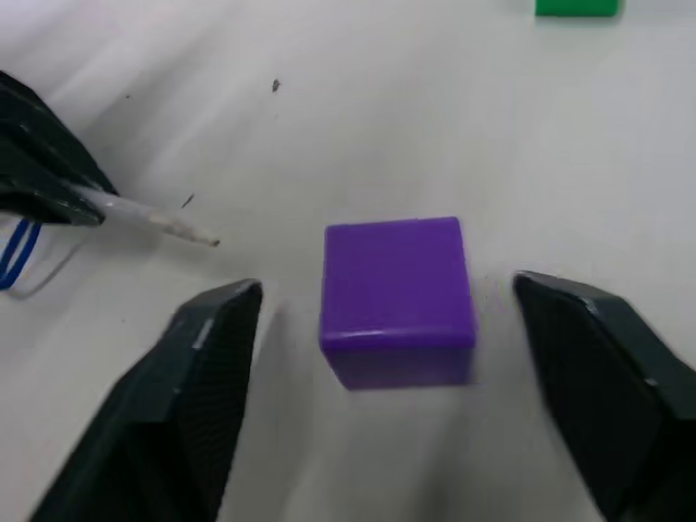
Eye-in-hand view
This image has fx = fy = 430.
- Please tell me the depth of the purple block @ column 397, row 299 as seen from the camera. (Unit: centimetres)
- 8.3 cm
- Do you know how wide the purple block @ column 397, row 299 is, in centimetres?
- 2.9 cm
